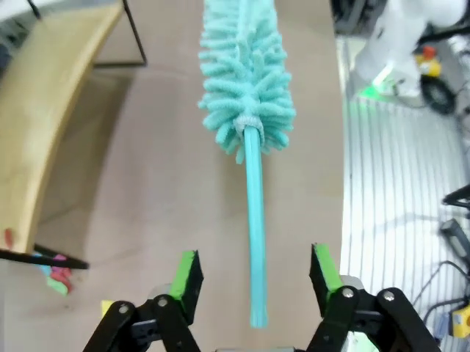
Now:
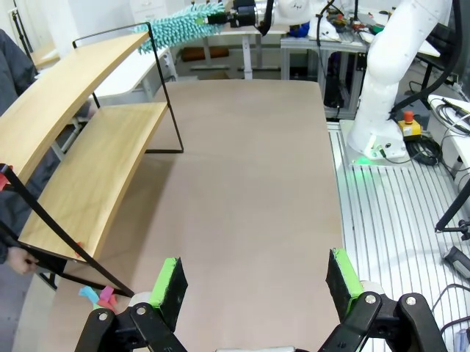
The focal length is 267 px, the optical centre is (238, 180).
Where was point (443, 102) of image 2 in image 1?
[464, 50]
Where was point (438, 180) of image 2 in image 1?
[447, 134]
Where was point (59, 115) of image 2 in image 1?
out of view
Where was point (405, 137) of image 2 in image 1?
[420, 76]
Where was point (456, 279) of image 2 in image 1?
[450, 255]
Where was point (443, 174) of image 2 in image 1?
[452, 128]
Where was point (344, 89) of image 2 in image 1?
[346, 1]
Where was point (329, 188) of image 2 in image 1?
[335, 132]
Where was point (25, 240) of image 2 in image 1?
out of view
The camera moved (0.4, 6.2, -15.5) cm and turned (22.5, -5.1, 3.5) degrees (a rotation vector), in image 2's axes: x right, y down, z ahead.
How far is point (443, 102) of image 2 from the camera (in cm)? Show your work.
Same point in image 1: (464, 50)
Lens distortion: too large to triangulate
Depth by eye ≈ 85.7 cm
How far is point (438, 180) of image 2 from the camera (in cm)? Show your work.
Same point in image 1: (447, 134)
Lens distortion: too large to triangulate
Depth by eye ≈ 74.7 cm
